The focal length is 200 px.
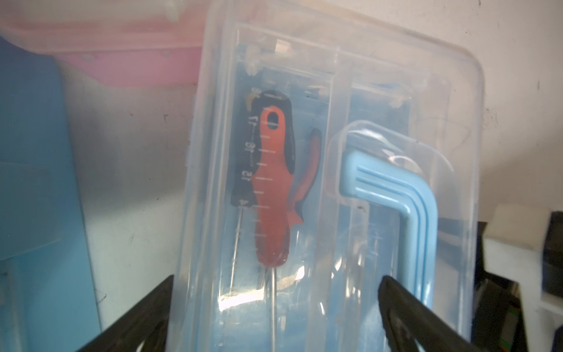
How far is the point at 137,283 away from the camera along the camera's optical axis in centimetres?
17.7

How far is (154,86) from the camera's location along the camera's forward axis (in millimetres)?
181

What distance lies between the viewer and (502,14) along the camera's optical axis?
27.2 cm

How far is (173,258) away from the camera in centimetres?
18.3

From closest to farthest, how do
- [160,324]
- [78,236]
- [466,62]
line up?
[160,324] → [78,236] → [466,62]

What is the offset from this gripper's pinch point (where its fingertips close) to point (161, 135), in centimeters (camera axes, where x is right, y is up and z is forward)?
(-11.1, 8.4, 8.7)

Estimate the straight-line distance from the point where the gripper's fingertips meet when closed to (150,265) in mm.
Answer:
148

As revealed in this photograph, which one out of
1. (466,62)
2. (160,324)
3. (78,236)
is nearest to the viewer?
(160,324)

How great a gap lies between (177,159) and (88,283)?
0.395ft

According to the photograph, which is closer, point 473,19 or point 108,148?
point 108,148

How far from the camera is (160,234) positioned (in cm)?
18.1

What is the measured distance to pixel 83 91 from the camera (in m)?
0.170

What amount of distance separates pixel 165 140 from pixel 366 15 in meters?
0.257

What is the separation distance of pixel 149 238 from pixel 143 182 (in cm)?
4.8

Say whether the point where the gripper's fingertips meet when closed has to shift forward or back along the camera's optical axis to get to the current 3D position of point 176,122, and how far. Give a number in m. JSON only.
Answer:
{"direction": "forward", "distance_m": 0.090}

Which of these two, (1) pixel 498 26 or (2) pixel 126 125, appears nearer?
(2) pixel 126 125

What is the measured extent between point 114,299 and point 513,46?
1.822 feet

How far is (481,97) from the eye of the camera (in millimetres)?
262

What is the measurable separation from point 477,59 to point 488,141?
0.338 feet

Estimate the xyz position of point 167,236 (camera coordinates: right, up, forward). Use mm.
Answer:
(-105, -54, 182)

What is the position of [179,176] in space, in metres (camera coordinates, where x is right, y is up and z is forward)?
(-0.095, -0.002, 0.185)

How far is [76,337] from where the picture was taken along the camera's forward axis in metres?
0.166

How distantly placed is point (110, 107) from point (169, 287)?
0.556 ft

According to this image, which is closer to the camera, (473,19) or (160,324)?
(160,324)

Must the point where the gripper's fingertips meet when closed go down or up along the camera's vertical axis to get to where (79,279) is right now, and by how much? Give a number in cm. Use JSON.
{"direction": "down", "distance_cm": 3.1}

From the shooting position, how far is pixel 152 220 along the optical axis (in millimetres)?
180

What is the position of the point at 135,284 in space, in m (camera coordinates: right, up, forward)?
(-0.130, -0.093, 0.176)
